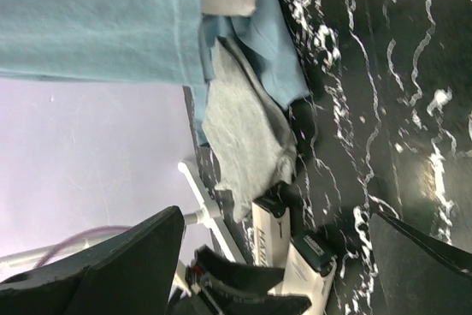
> Which way must you shift to be aligned with the cloth at (x=251, y=139): left or right?
Left.
> If we only count the gripper's forward direction, how far is the cloth at (x=251, y=139) from the fingertips? Roughly is fine.
~24 cm.
